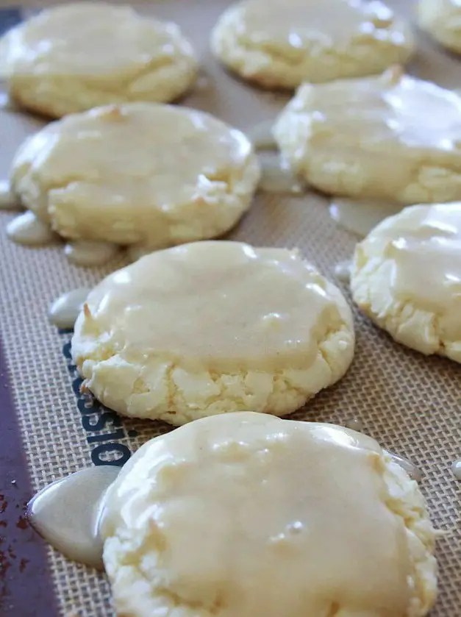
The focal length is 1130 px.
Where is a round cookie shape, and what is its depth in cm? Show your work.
Location: (213, 334)
Opposite edges: (72, 343), (352, 323)
Size in pixels = √((352 − 72)² + (343 − 323)²) = 281 px
True size ≈ 7.4 cm
Depth = focal length × true size ÷ size in pixels = 1130 × 7.4 ÷ 281 = 29.8 cm
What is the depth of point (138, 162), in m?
0.349
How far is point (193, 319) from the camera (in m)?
0.297
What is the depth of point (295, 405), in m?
0.294
